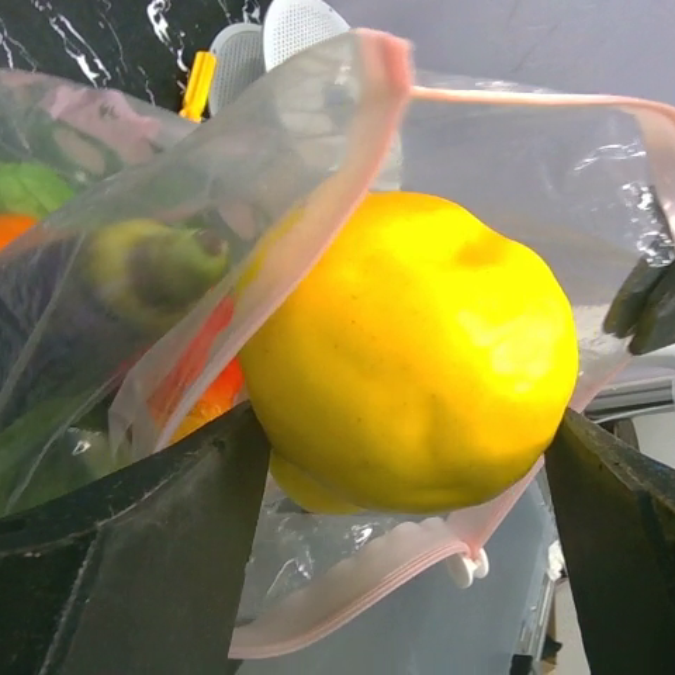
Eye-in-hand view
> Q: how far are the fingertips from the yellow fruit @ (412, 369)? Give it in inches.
Roughly 1.6 inches
